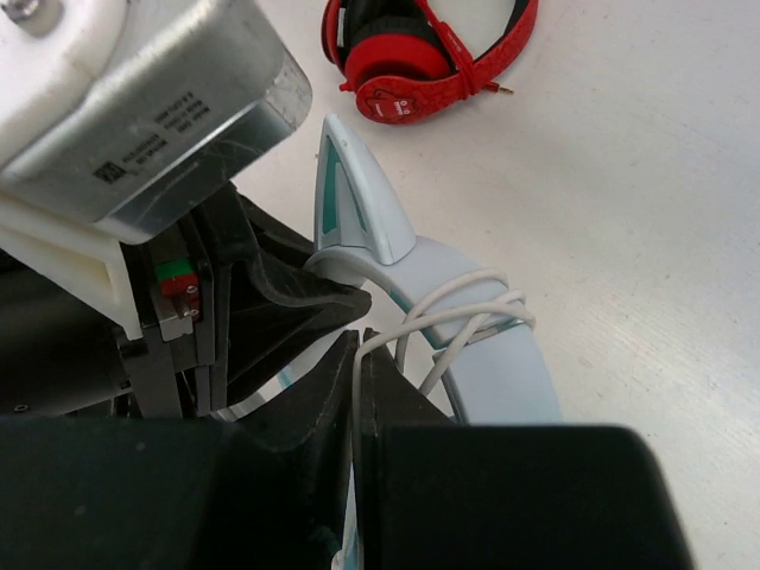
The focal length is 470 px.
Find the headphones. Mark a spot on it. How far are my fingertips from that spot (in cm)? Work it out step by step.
Where the fingertips would meet: at (360, 343), depth: about 14.9 cm
Headphones: at (407, 68), depth: about 35.2 cm
Forward = object depth - fingertip depth = 35.2 - 14.9 = 20.3 cm
Right of the fingertips: about 2.7 cm
Down from the fingertips: about -18.7 cm
Distance = sqrt(forward^2 + right^2 + down^2) = sqrt(20.3^2 + 2.7^2 + (-18.7)^2) = 27.7 cm
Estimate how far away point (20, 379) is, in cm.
10.8
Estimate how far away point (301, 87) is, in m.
0.071
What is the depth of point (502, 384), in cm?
11.3
